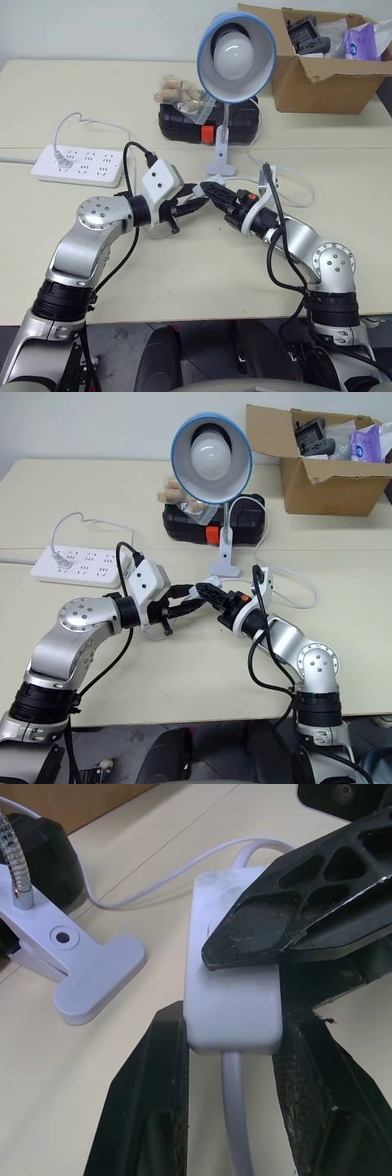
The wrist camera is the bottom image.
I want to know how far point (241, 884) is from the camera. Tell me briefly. From the lens, point (241, 884) is about 100 millimetres away.
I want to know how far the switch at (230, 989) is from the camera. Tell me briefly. From the lens, the switch at (230, 989) is about 82 millimetres away.
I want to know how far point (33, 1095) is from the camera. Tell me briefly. From the lens, point (33, 1095) is about 174 millimetres away.
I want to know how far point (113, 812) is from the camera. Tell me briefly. From the lens, point (113, 812) is about 432 millimetres away.
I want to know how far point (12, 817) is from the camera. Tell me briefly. From the lens, point (12, 817) is about 263 millimetres away.
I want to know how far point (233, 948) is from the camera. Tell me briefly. From the lens, point (233, 948) is about 80 millimetres away.
